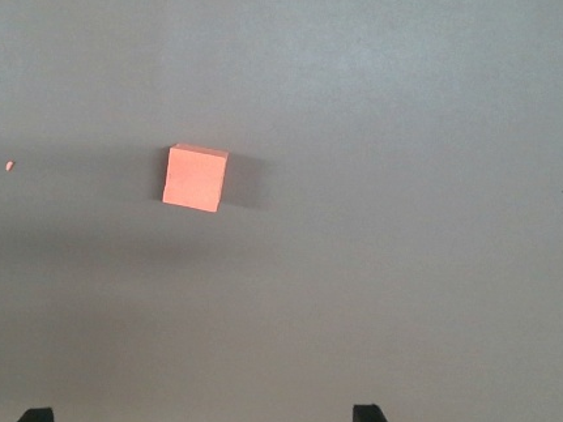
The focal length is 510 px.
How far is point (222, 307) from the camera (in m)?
0.64
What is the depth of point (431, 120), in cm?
57.6
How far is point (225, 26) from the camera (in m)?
0.56
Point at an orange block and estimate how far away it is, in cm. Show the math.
Position in the image: (196, 167)
Opposite edges: (189, 206), (199, 147)
Span in pixels = sqrt((199 - 189)^2 + (206 - 147)^2) = 60 px
Actual span: about 6.5 cm
Distance = focal length * actual span / span in pixels = 510 * 6.5 / 60 = 55.2 cm
